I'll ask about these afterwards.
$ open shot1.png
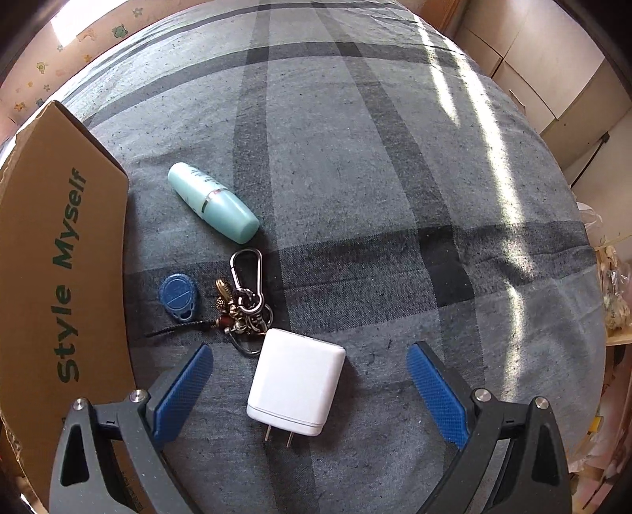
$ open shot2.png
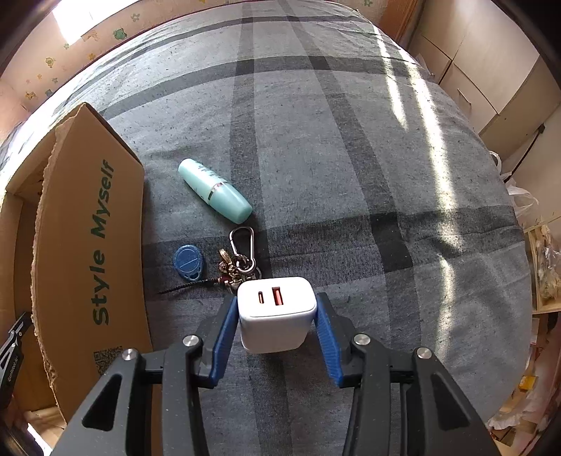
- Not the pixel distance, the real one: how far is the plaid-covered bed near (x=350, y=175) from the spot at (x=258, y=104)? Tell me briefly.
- Estimated: 141 mm.
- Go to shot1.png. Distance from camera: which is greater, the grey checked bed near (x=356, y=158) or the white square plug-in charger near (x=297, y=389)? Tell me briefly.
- The grey checked bed, I'd say.
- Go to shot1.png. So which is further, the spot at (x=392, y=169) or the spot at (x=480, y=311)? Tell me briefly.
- It's the spot at (x=392, y=169).
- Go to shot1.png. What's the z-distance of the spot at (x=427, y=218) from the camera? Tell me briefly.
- That's 148 mm.
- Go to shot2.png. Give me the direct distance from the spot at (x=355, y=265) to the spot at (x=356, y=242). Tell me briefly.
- Looks like 20 mm.
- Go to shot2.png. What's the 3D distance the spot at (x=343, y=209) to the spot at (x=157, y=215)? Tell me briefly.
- 175 mm or so.
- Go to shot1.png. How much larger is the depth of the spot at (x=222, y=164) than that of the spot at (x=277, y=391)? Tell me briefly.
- It's 54 mm farther away.
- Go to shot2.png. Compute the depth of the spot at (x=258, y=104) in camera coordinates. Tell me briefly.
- Roughly 220 mm from the viewpoint.
